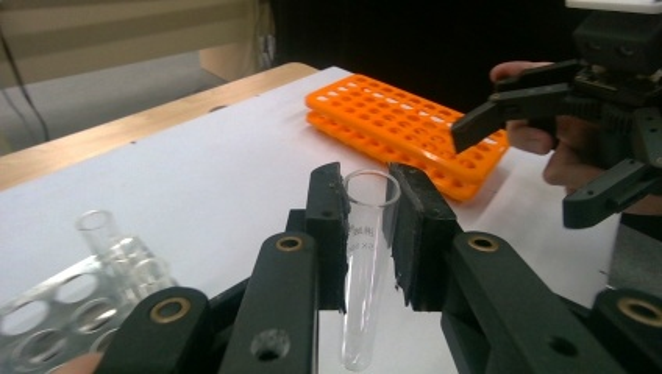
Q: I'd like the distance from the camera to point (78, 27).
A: 1.213 m
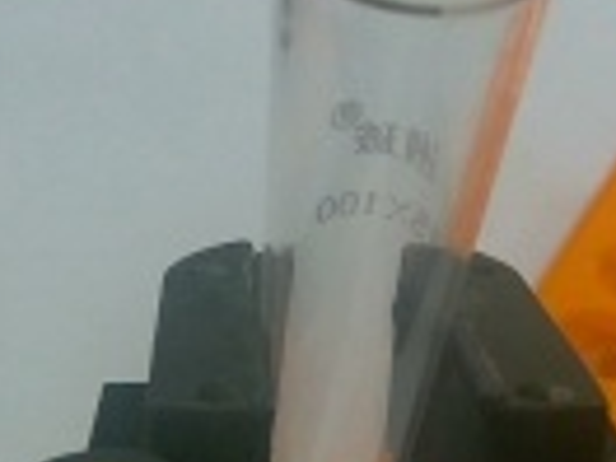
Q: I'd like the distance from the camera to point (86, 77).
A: 0.366 m
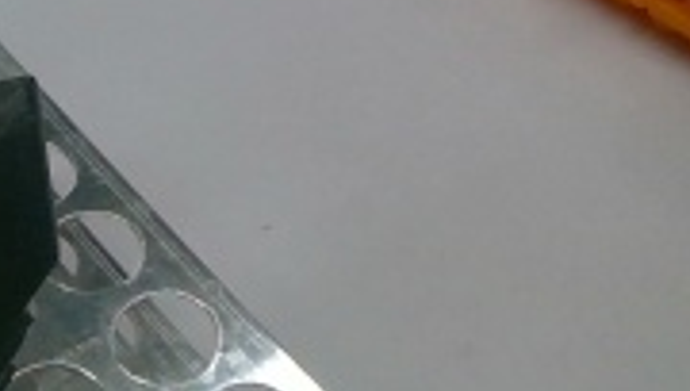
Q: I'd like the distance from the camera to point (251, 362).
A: 0.154 m
